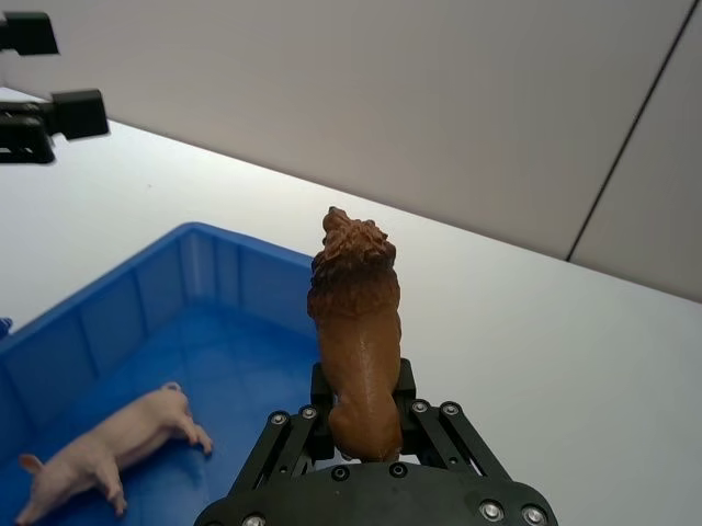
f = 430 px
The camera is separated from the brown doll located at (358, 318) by 6.0 in.
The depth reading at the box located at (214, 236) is 13.3 in.
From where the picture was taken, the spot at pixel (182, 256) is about 13.4 in away.
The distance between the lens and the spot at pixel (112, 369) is 11.7 in.
